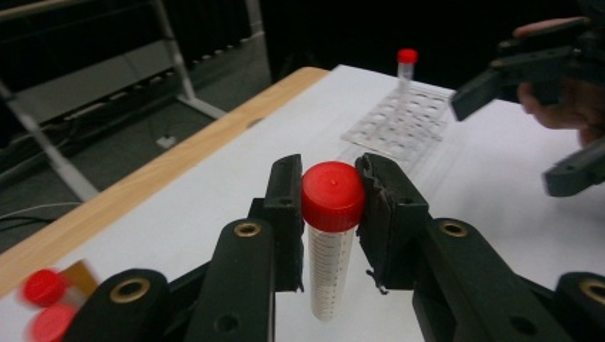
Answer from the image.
the red cap at x=333, y=200 camera range	8.3 centimetres
more remote of pixel x=468, y=173 and pixel x=187, y=133	pixel x=187, y=133
distant one of pixel x=435, y=106, pixel x=584, y=153	pixel x=435, y=106
nearest to cam (pixel x=99, y=210|pixel x=171, y=101)	pixel x=99, y=210
estimated depth of pixel x=522, y=87	24.4 centimetres
the red cap at x=333, y=200 / pixel x=522, y=87 distance	24.4 centimetres
